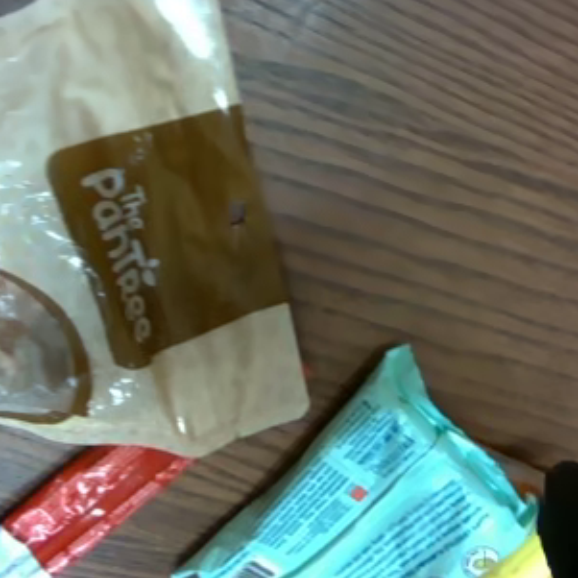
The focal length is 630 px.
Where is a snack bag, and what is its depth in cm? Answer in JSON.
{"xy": [70, 162], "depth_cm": 17.5}
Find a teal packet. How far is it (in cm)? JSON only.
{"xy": [394, 515], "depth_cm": 21.7}
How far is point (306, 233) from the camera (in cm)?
21.4
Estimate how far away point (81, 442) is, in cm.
22.0
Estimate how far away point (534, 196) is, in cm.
21.7
